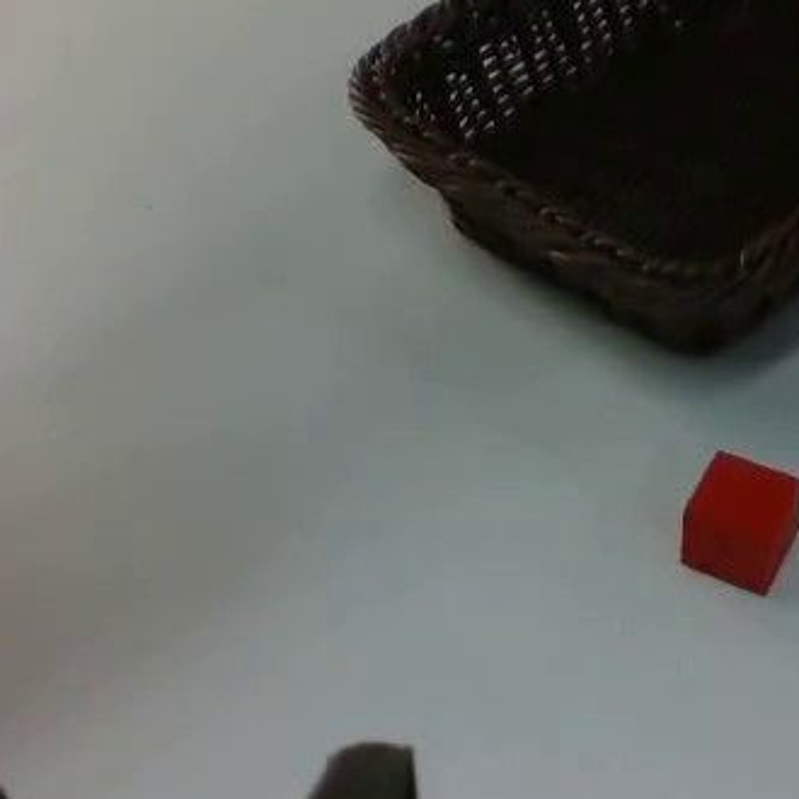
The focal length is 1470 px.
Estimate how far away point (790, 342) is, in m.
0.538
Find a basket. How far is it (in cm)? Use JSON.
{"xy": [613, 115], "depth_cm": 61.6}
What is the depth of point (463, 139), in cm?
59.5
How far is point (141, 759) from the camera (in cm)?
44.5
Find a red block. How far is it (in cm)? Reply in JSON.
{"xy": [742, 514], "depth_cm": 45.2}
